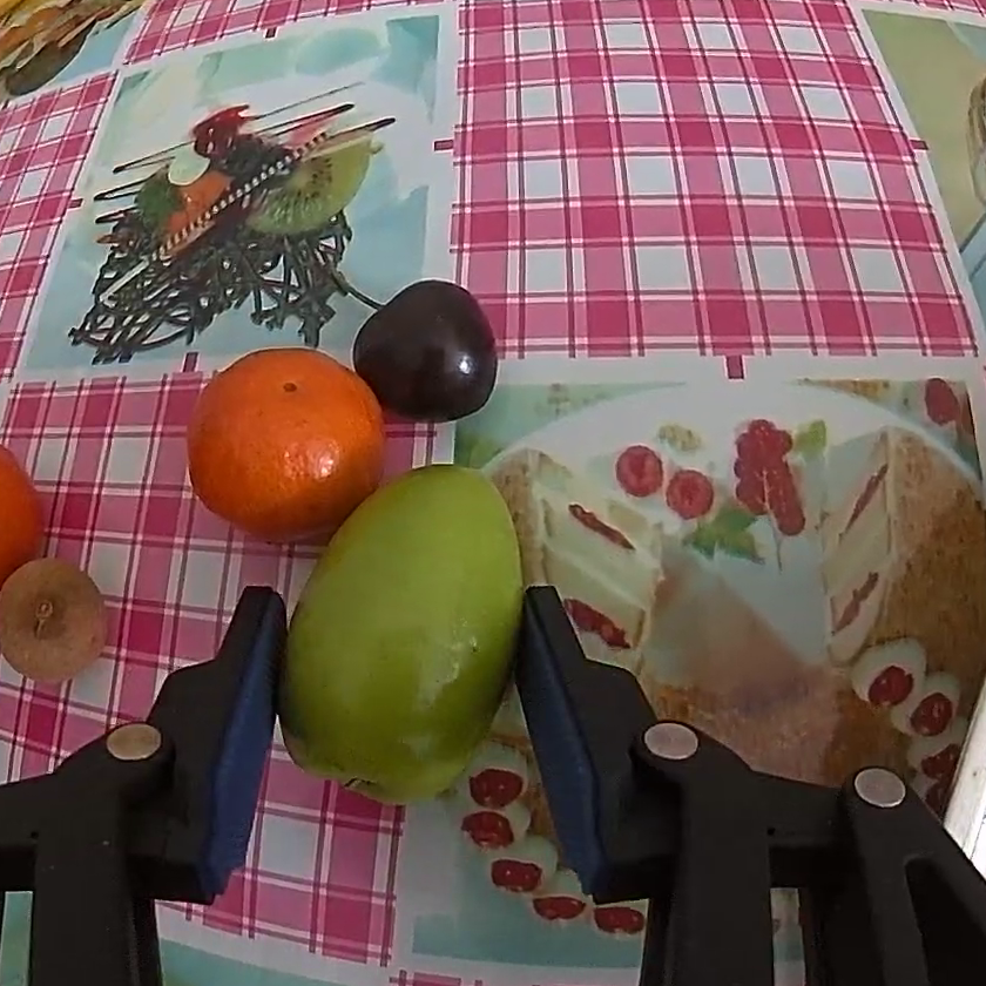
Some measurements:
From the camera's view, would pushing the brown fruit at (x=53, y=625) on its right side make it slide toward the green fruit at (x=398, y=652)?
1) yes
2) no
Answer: 2
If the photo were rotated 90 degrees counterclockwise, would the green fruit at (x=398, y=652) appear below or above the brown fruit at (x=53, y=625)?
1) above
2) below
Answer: 1
